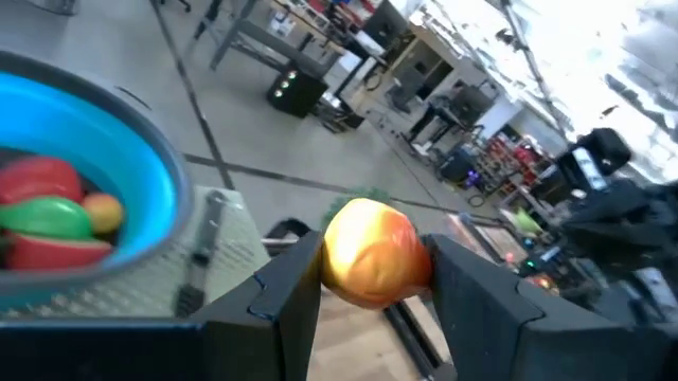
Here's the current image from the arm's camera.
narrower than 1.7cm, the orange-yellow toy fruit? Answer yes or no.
No
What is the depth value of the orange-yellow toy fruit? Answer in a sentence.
Relative to the camera, the orange-yellow toy fruit sits at a depth of 8.4cm.
